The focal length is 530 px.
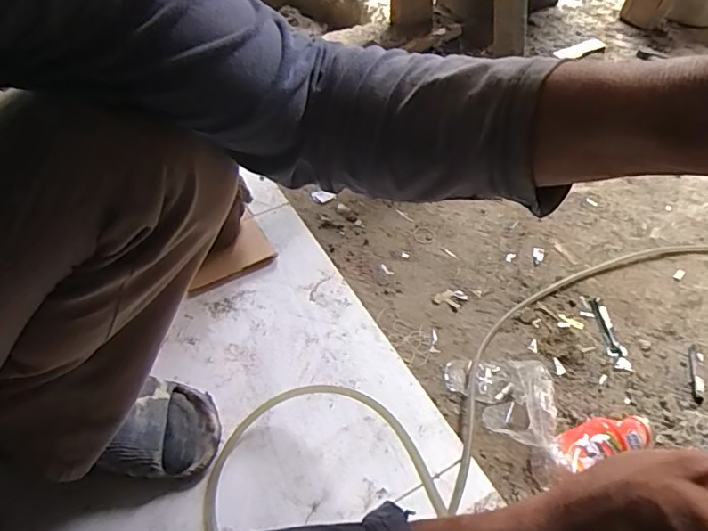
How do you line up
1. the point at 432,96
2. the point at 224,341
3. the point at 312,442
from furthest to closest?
the point at 224,341
the point at 312,442
the point at 432,96

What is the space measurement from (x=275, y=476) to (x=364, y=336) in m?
0.223

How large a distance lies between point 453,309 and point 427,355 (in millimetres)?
111

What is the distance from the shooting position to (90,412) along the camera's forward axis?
0.527 meters

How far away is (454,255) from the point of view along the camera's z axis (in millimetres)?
953

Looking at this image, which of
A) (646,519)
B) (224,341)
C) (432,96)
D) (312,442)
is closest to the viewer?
(646,519)

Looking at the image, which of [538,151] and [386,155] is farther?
[386,155]

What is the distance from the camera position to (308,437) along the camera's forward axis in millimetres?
658

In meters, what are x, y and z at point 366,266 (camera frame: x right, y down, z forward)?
(0.021, 0.002, 0.907)

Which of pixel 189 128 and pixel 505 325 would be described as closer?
pixel 189 128

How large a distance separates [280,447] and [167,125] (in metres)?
0.462

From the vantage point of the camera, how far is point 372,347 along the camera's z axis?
744 millimetres

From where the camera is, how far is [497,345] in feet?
2.725

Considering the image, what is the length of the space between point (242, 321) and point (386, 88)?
0.520m

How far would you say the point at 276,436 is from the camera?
25.83 inches

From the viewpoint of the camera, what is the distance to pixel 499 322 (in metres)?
0.859

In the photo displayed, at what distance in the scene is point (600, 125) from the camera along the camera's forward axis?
211 mm

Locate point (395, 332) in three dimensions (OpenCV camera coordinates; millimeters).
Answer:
(64, 103, 817)

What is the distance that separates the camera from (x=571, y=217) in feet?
3.446

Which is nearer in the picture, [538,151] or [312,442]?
[538,151]

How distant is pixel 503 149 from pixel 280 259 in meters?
0.611

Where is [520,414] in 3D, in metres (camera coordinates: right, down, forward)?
(0.233, 0.209, 0.747)

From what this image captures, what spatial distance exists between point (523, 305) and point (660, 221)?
39.3cm
